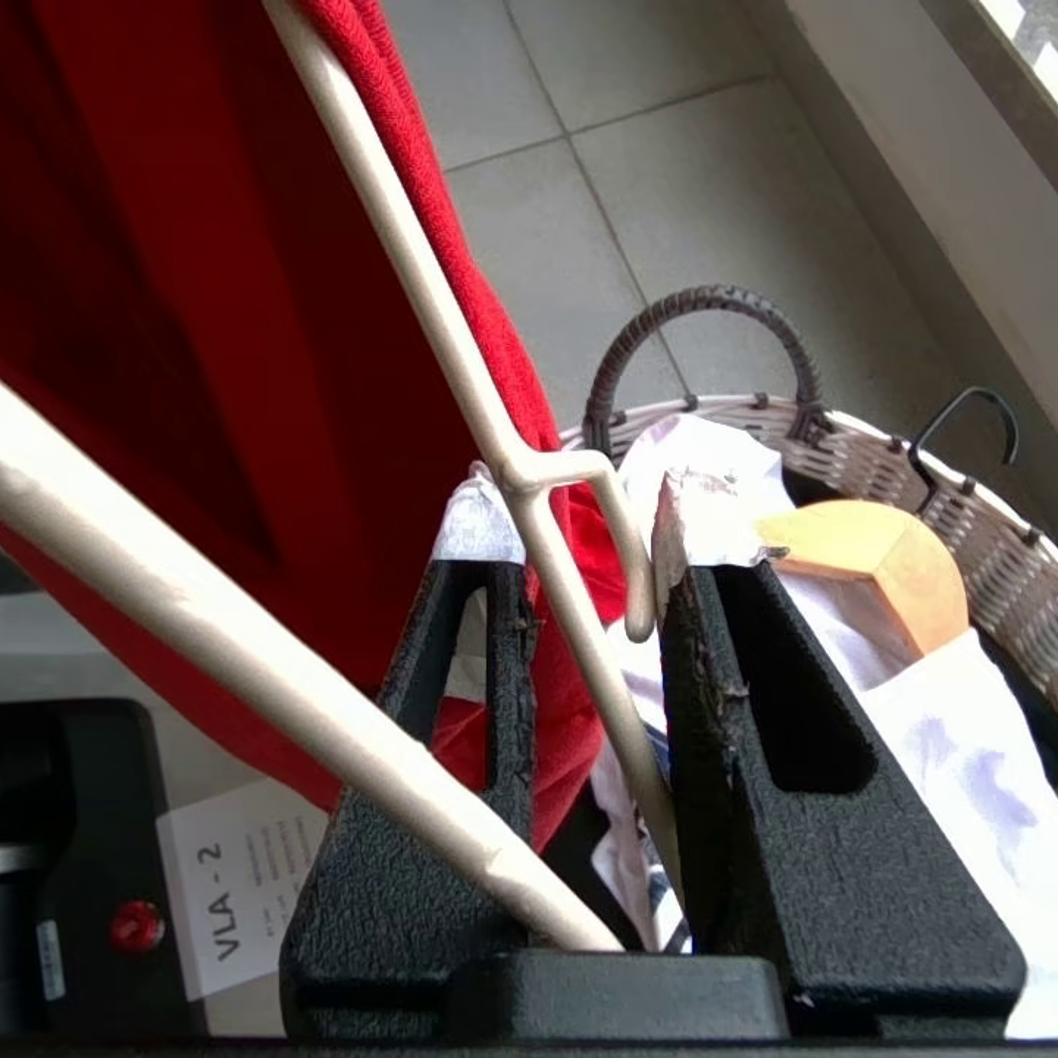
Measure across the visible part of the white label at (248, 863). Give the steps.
Actual size ≈ 10.1 cm
Edge pixels: (235, 791), (268, 975)
Apparent size = √((268 - 235)² + (975 - 791)²) = 187 px
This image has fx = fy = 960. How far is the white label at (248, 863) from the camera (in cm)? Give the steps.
Depth = focal length × actual size / apparent size = 960 × 10.1 / 187 = 51.9 cm
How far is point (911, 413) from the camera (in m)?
0.921
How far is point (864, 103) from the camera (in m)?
0.950
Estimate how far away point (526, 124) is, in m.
1.117
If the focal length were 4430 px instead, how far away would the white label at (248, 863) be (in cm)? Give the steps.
Depth = focal length × actual size / apparent size = 4430 × 10.1 / 187 = 239.3 cm
